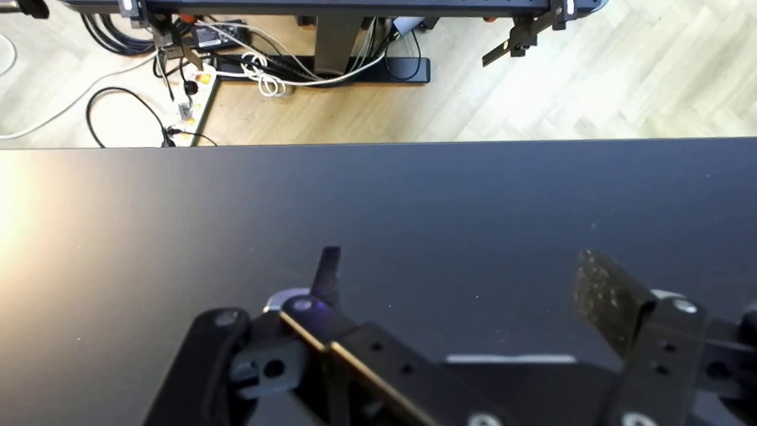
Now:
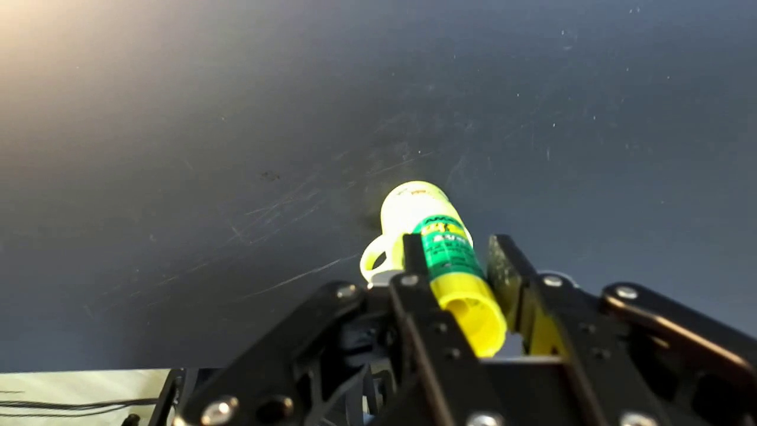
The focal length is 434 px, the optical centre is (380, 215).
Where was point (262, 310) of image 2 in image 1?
out of view
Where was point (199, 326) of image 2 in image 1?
out of view
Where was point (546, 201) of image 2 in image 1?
out of view
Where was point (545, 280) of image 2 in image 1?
on the gripper
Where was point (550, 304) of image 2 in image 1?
on the gripper
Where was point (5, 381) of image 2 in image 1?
out of view
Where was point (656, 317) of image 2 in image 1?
on the gripper
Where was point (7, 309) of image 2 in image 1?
out of view
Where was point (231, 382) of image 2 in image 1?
on the gripper
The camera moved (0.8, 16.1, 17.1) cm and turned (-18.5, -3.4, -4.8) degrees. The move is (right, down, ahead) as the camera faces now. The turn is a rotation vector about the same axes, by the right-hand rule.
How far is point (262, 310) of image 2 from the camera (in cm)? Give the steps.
In image 1: out of view, so can't triangulate
Estimated depth ~ 56.1 cm
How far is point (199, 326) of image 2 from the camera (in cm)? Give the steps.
In image 1: out of view, so can't triangulate
Estimated depth ~ 56.3 cm
